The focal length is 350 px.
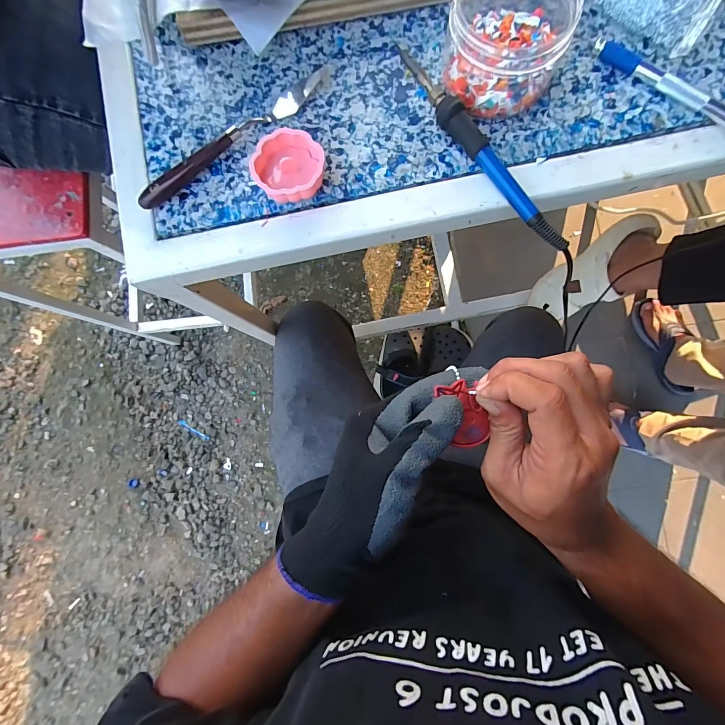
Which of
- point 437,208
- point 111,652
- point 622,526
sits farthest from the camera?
point 111,652

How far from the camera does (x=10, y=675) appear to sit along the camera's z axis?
41.78 inches

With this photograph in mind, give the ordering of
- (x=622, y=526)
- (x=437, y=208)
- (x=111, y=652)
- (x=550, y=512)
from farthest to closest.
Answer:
(x=111, y=652), (x=437, y=208), (x=622, y=526), (x=550, y=512)

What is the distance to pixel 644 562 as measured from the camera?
234mm

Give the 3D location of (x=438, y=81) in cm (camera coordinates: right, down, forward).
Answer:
(6.5, -24.1, 30.2)

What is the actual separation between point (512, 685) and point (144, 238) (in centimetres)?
41.6

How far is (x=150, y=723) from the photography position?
0.226 meters

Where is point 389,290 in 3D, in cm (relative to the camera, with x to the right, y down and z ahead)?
(8.3, -22.2, 108.4)

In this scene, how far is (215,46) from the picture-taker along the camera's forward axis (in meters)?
0.315

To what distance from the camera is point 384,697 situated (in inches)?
7.79

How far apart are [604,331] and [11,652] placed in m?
2.025

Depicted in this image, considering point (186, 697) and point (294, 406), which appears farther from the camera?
point (294, 406)

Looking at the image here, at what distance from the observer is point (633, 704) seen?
18.0cm

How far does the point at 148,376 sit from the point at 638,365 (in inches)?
56.92

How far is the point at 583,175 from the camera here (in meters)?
0.286

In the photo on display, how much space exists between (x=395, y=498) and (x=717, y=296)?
593mm

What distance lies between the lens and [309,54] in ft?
1.022

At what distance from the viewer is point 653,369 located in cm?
94.6

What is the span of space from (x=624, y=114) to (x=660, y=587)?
1.173ft

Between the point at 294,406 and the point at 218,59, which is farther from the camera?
the point at 294,406

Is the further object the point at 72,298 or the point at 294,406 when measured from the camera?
the point at 72,298

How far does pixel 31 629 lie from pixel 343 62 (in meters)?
1.673

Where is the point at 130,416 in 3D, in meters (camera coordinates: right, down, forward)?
(-0.730, 0.169, 1.106)
